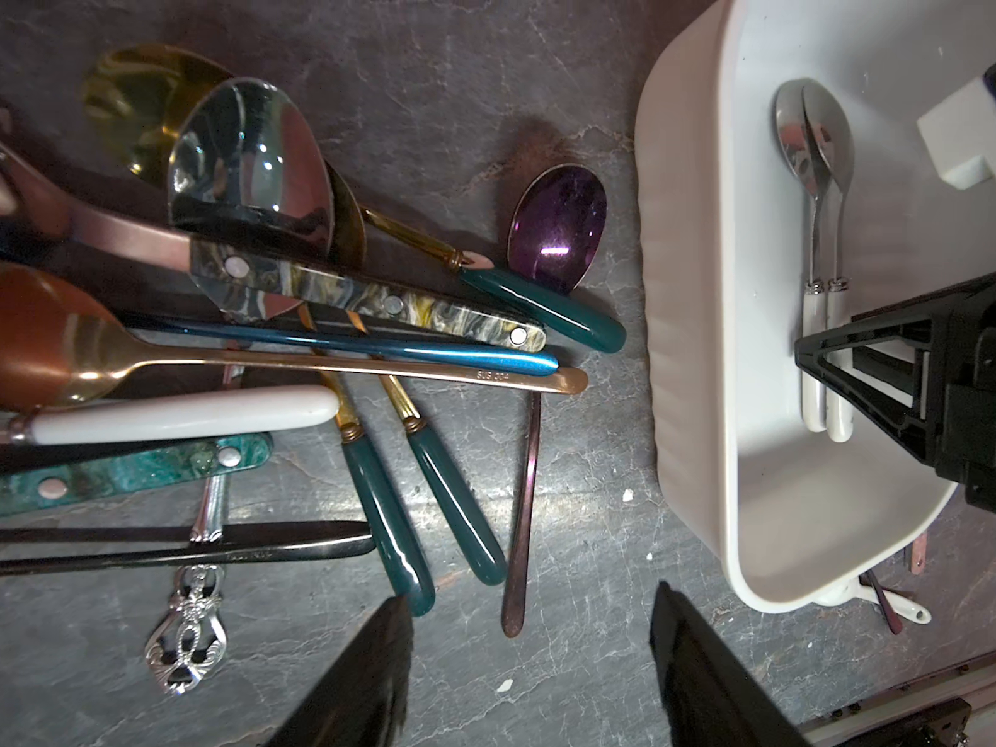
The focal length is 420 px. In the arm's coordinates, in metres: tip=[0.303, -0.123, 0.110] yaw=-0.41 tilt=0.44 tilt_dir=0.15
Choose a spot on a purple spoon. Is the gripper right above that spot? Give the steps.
Purple spoon: pixel (562, 206)
Going straight down, the gripper lands at: (451, 445)
Error right in the image ≈ 0.040 m
Error up in the image ≈ 0.091 m
Image right, in the arm's axes = (cos(yaw), sin(yaw)) = (cos(-0.41), sin(-0.41)) = (0.917, -0.399)
Image up, in the arm's axes = (-sin(yaw), cos(yaw)) = (0.399, 0.917)
Move = error right · image right + error up · image up = 0.040 · (0.917, -0.399) + 0.091 · (0.399, 0.917) = (0.073, 0.067) m
Goal = tip + move = (0.303, -0.123) + (0.073, 0.067) = (0.376, -0.056) m
Distance to move = √(0.073² + 0.067²) = 0.099 m
Lined up (within 0.02 m)? 0.099 ≥ 0.02, so no
